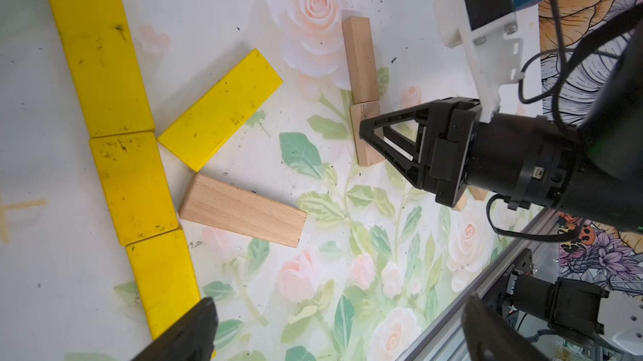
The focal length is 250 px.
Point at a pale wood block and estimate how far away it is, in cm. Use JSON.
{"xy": [217, 204], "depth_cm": 17.4}
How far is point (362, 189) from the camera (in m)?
0.268
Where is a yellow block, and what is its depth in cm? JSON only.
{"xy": [205, 127], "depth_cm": 16.8}
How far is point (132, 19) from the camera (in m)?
0.155
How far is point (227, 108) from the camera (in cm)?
17.6
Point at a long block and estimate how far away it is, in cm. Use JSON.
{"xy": [132, 176], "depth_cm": 14.7}
